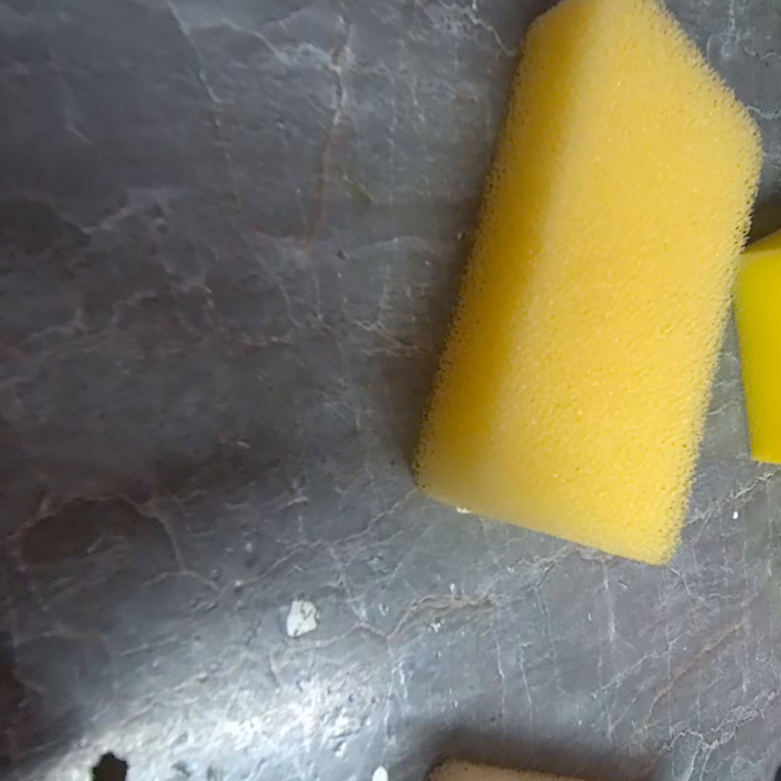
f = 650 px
From where the picture was taken, the bright yellow sponge at (576, 368) is about 5.4 in away.
